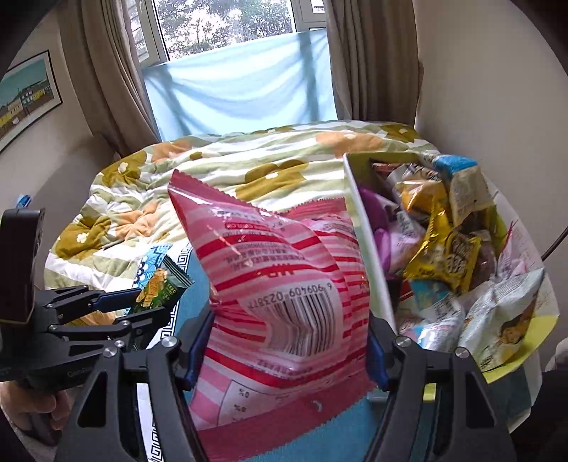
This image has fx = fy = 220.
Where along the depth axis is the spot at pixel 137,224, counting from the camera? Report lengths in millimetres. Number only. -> 783
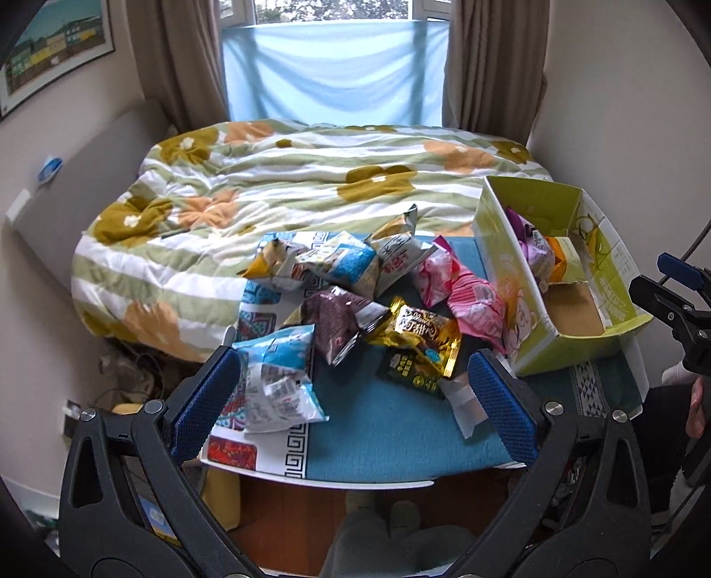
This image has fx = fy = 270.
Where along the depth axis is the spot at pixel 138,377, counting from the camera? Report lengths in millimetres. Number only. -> 819
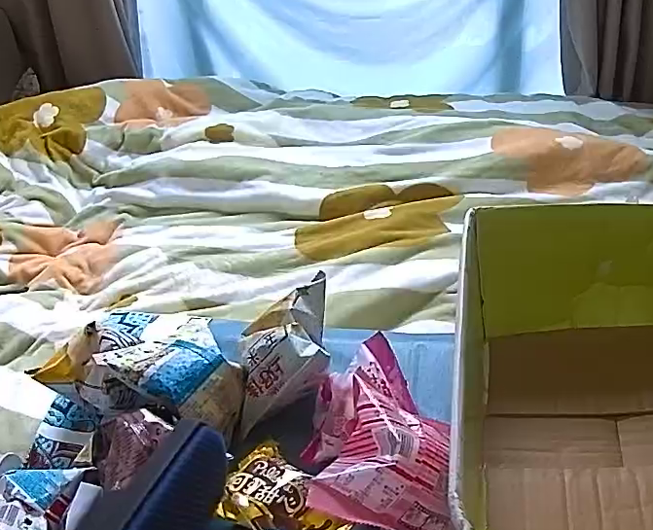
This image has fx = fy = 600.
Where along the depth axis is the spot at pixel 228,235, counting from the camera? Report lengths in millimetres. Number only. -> 1052
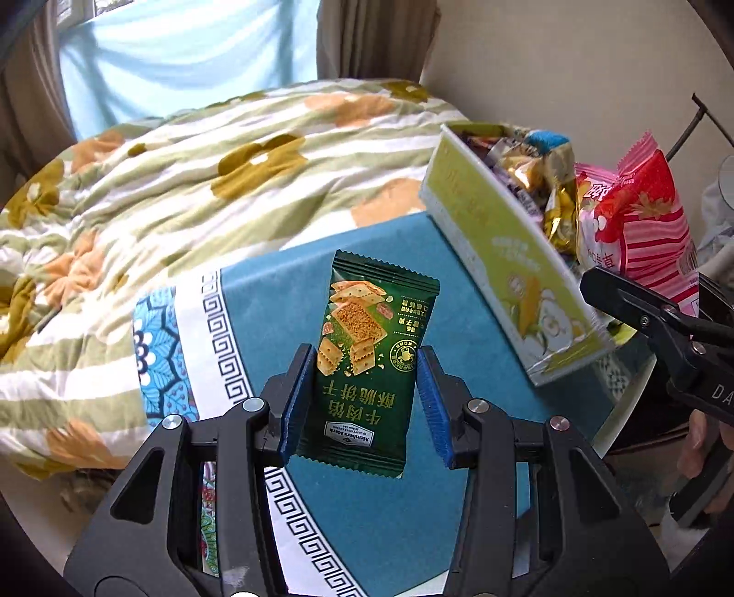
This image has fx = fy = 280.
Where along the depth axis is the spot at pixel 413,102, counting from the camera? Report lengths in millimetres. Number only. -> 934
